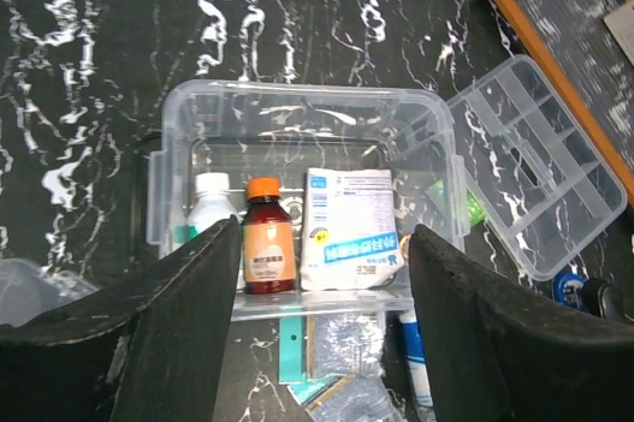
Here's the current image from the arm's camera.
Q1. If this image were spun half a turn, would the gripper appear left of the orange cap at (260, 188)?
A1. yes

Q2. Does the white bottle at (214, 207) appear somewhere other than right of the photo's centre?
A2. yes

